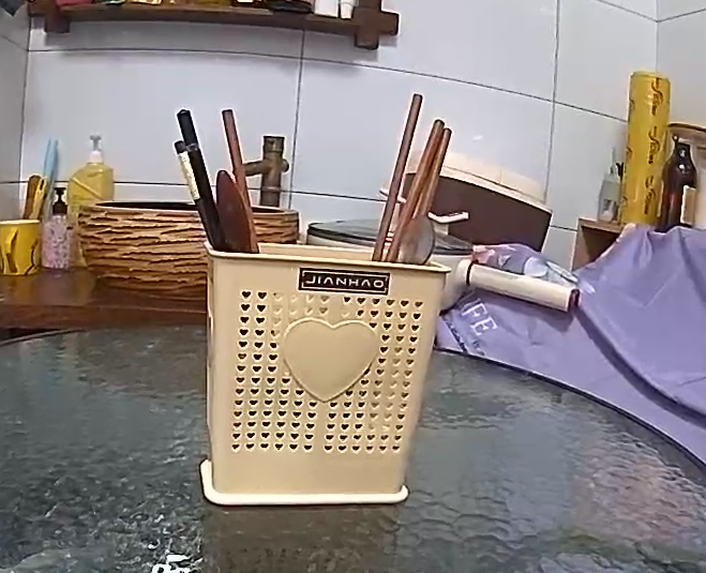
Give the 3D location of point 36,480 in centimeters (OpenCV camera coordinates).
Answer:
(-20.7, 12.3, 38.1)

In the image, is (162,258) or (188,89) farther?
(188,89)

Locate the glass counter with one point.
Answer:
(46, 461)

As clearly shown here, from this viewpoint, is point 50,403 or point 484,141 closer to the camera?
point 50,403

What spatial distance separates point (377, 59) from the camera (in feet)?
4.625

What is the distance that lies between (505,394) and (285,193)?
0.840 m

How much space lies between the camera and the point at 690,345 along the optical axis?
96.9 cm

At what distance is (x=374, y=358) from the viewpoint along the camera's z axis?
1.286 ft

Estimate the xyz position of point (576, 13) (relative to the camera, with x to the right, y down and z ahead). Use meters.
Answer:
(0.565, -0.691, 1.472)

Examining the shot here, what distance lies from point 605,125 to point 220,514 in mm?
1466

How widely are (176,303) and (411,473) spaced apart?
24.33 inches

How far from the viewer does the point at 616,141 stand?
1.540 meters

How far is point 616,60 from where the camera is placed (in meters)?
1.508

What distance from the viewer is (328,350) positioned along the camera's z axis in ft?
1.258

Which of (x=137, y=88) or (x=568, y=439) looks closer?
(x=568, y=439)

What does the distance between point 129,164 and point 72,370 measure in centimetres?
82.7

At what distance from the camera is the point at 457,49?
4.713 ft

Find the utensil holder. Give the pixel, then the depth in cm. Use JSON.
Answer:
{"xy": [319, 375], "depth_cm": 38.5}

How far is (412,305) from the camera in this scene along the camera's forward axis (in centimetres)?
39.2
